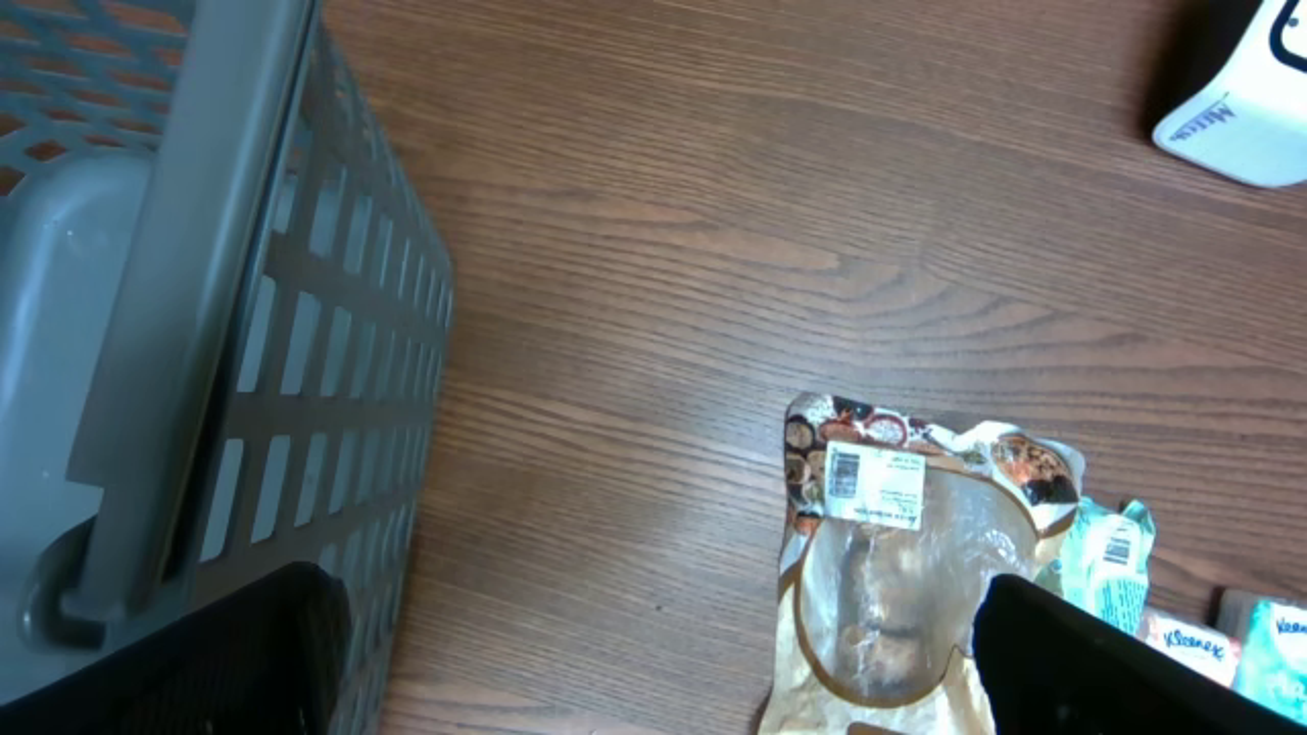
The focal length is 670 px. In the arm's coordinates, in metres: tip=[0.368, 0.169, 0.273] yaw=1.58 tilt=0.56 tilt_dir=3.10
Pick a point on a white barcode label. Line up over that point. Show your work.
White barcode label: at (873, 476)
Going straight down, the gripper lands at: (638, 481)
Error right in the image ≈ 0.120 m
Error up in the image ≈ 0.006 m
Image right, in the arm's axes = (cos(yaw), sin(yaw)) = (cos(1.58), sin(1.58)) = (-0.009, 1.000)
Image up, in the arm's axes = (-sin(yaw), cos(yaw)) = (-1.000, -0.009)
Move = error right · image right + error up · image up = 0.120 · (-0.009, 1.000) + 0.006 · (-1.000, -0.009) = (-0.007, 0.120) m
New position = tip + move = (0.368, 0.169) + (-0.007, 0.120) = (0.361, 0.289) m
Distance to move = √((-0.007)² + 0.120²) = 0.120 m
Lined up before moving (within 0.02 m)? 0.120 ≥ 0.02, so no
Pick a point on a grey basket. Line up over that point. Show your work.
Grey basket: at (229, 288)
Going straight down, the gripper lands at: (638, 481)
Error right in the image ≈ -0.065 m
Error up in the image ≈ 0.046 m
Image right, in the arm's axes = (cos(yaw), sin(yaw)) = (cos(1.58), sin(1.58)) = (-0.009, 1.000)
Image up, in the arm's axes = (-sin(yaw), cos(yaw)) = (-1.000, -0.009)
Move = error right · image right + error up · image up = -0.065 · (-0.009, 1.000) + 0.046 · (-1.000, -0.009) = (-0.045, -0.065) m
New position = tip + move = (0.368, 0.169) + (-0.045, -0.065) = (0.323, 0.104) m
Distance to move = √((-0.045)² + (-0.065)²) = 0.079 m
Lined up before moving (within 0.02 m)? 0.079 ≥ 0.02, so no
